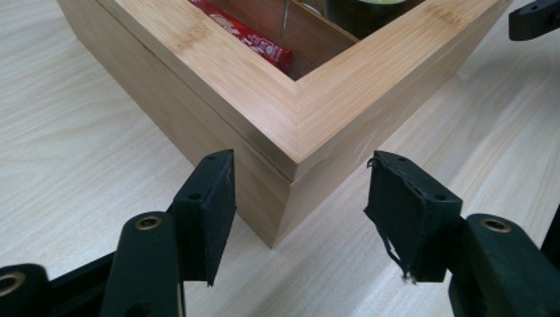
Need to know the nearer one: pixel (x=461, y=188) or pixel (x=489, y=49).
=> pixel (x=461, y=188)
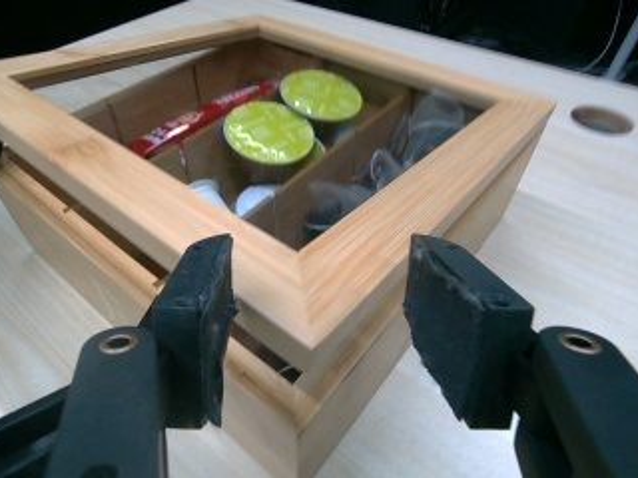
Need to know the nearer one: pixel (x=427, y=50) or pixel (x=156, y=60).
=> pixel (x=156, y=60)
